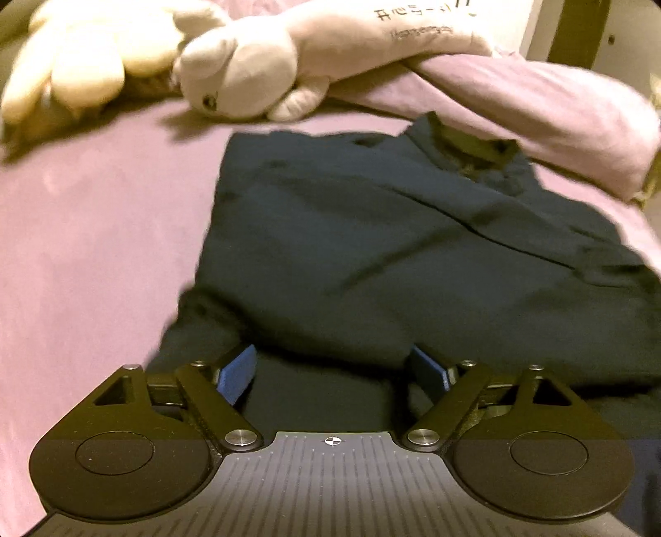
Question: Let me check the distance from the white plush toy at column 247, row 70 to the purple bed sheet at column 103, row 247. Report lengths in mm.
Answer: 289 mm

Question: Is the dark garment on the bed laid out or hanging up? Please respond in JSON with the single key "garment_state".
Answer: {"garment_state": "laid out"}

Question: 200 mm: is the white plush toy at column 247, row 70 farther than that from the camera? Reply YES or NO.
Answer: YES

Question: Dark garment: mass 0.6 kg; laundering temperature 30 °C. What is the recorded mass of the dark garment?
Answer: 0.6 kg

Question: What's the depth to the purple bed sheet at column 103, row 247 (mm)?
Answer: 230 mm

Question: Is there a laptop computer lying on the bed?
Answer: No, there is not.

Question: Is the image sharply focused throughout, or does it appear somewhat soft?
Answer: The image appears somewhat soft, particularly in the background.

